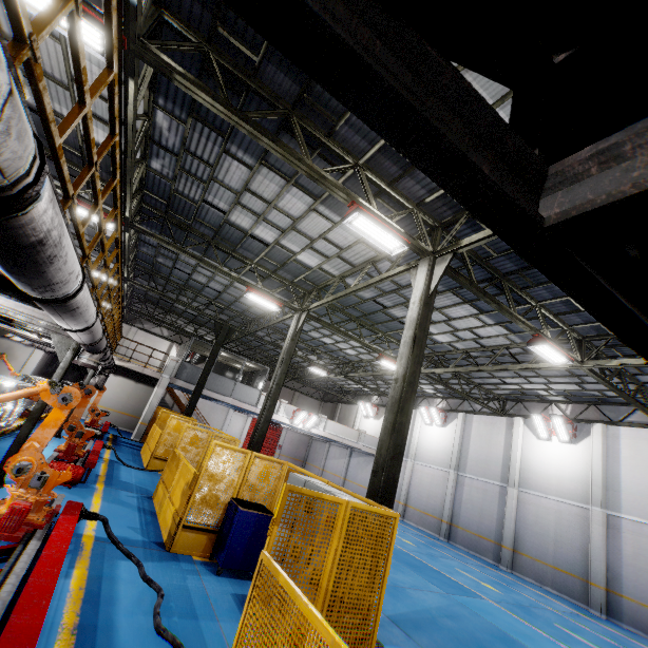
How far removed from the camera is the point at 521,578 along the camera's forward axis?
672 inches

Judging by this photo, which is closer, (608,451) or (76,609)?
(76,609)

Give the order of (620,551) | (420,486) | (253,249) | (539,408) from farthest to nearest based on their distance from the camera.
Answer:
1. (420,486)
2. (539,408)
3. (620,551)
4. (253,249)

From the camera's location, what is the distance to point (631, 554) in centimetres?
1450

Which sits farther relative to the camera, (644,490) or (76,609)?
(644,490)

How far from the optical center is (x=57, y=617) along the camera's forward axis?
413cm

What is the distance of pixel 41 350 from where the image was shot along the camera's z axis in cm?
2158

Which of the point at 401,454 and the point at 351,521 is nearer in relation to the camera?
the point at 351,521

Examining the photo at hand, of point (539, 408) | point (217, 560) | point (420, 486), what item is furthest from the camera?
point (420, 486)

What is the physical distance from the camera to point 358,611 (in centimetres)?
453

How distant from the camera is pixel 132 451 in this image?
1667 cm

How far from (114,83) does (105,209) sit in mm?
10388

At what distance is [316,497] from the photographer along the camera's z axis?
4466mm

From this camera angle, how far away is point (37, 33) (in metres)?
2.04

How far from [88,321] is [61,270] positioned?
7.81 feet

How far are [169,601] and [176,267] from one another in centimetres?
1551

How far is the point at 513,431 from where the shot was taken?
66.9 ft

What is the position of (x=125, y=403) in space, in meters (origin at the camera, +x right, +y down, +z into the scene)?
(-14.01, 5.55, 23.65)

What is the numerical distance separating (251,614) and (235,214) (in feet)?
35.3

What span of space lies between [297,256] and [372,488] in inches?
346

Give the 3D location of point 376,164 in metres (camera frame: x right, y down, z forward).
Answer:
(1.23, -3.81, 7.96)

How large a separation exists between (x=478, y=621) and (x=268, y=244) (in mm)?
12972

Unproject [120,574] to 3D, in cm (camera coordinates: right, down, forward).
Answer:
(-331, 406, 552)
